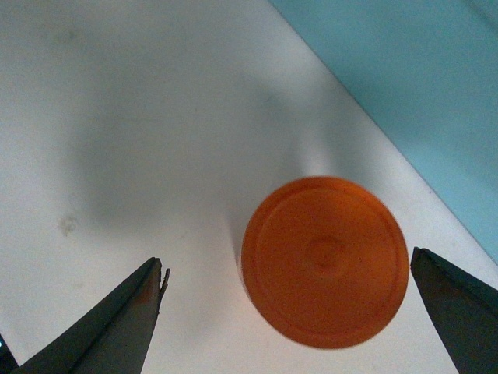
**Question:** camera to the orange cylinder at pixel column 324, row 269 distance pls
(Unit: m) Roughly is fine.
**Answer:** About 0.08 metres.

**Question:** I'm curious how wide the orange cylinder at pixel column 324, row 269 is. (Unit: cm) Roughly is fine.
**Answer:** About 5 centimetres.

